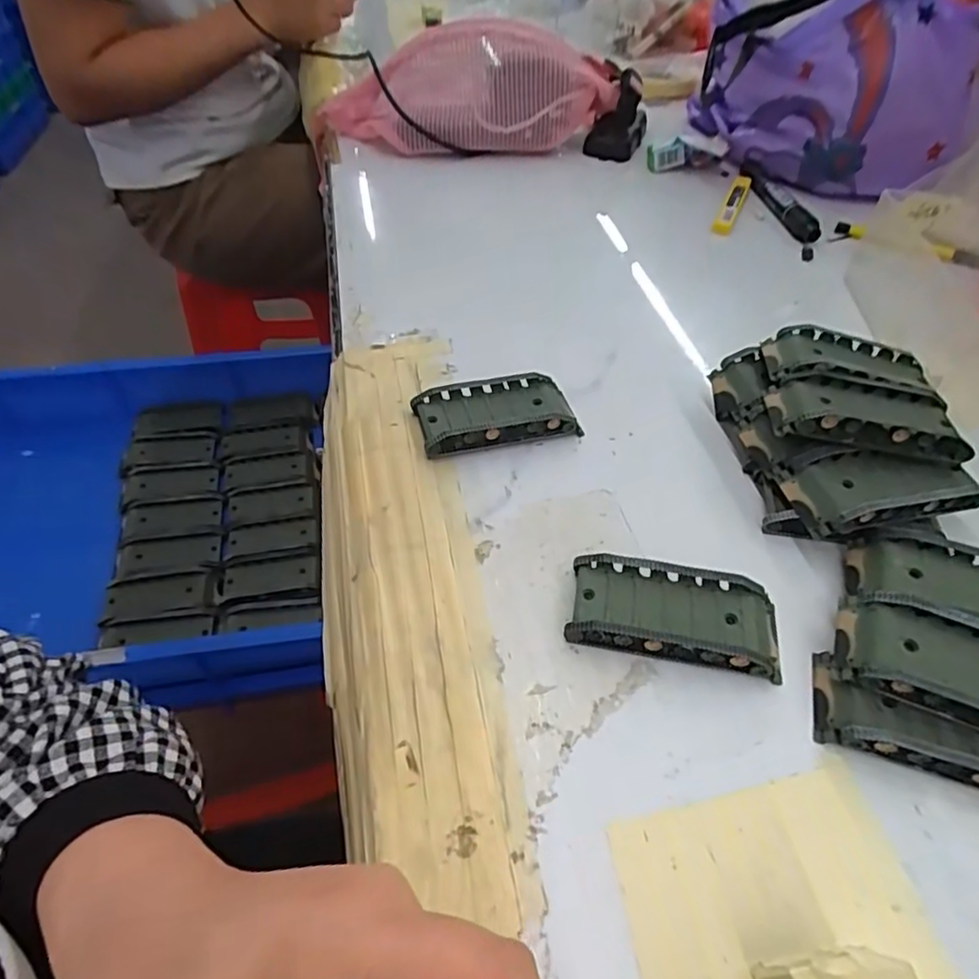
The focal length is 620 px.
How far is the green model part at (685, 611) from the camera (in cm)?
29.5
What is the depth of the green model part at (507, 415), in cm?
38.1
